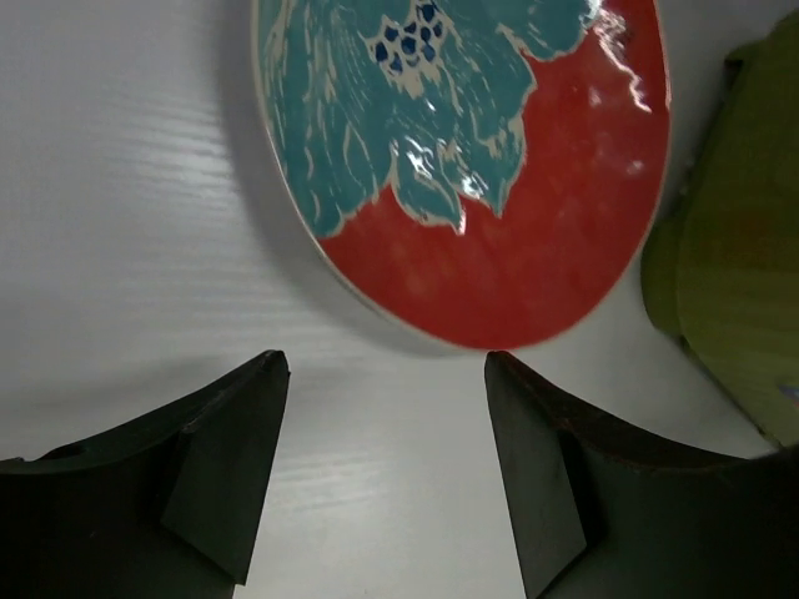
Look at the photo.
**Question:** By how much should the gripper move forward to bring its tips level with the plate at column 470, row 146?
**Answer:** about 10.1 cm

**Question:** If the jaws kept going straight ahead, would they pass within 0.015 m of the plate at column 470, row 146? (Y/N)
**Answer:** N

